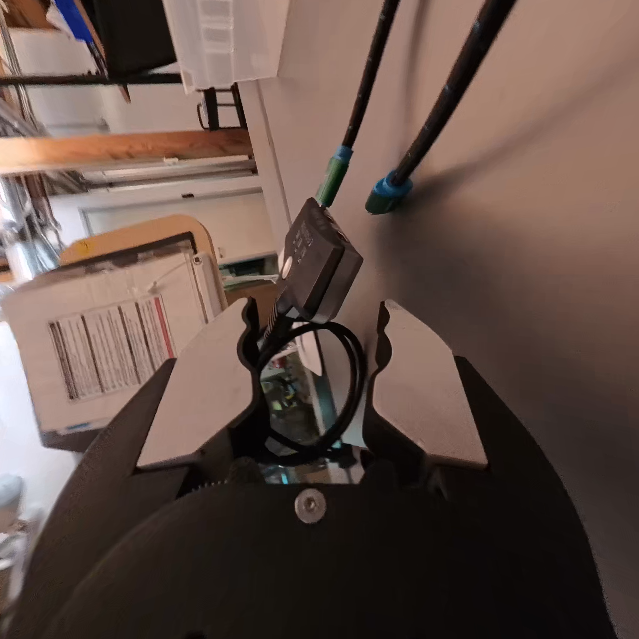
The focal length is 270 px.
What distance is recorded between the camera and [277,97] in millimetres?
327

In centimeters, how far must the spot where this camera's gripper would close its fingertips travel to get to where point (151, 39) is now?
95.2

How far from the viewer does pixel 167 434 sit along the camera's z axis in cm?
6.7

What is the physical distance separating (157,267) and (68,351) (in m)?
0.18

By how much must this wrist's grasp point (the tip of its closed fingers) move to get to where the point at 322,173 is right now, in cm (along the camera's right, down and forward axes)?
(0.3, -12.8, 10.8)

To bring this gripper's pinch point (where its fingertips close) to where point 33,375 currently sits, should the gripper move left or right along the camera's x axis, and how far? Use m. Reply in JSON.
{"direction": "left", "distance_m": 0.423}

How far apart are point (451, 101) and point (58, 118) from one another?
6.06m

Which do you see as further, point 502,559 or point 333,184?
point 333,184

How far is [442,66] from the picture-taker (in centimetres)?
11.2

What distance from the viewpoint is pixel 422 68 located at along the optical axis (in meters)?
0.12

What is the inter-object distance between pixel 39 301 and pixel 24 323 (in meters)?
0.04

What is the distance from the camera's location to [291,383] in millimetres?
4989

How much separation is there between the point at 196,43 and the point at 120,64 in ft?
2.25

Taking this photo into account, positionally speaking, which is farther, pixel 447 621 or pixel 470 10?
pixel 470 10

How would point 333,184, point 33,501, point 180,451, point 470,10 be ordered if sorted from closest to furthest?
point 180,451 < point 470,10 < point 333,184 < point 33,501

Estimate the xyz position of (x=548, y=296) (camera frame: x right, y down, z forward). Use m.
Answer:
(0.080, -0.008, 0.094)

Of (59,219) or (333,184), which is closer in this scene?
(333,184)

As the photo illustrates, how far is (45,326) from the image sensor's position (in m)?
0.39

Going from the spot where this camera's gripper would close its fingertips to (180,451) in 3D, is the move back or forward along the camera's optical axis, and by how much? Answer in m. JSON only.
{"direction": "back", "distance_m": 0.081}

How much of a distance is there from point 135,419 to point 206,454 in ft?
0.08

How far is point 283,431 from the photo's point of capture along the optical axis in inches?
147.61

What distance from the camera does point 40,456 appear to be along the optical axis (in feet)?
7.16

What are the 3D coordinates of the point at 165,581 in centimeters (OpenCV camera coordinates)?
(-2.4, 4.1, 4.1)

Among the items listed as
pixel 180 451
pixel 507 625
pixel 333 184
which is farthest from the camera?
pixel 333 184

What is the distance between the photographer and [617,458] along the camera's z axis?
0.281ft

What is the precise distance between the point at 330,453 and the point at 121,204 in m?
4.47

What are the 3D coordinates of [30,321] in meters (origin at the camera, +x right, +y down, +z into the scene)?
(-0.422, 0.003, 0.391)
